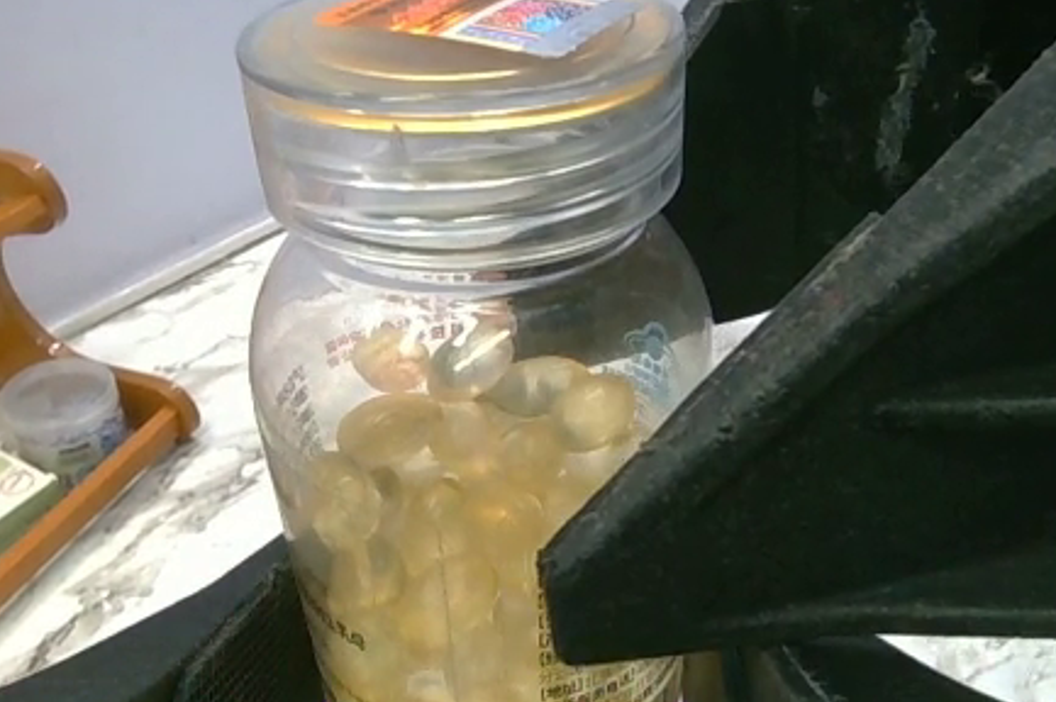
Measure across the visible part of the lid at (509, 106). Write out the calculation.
Physical size: about 3.5 cm
Endpoints: (255, 136), (682, 87)
Size in the image = sqrt((682 - 255)^2 + (136 - 87)^2) = 430 px
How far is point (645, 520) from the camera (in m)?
0.08
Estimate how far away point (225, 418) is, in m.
0.59
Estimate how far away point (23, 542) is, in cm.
47.6
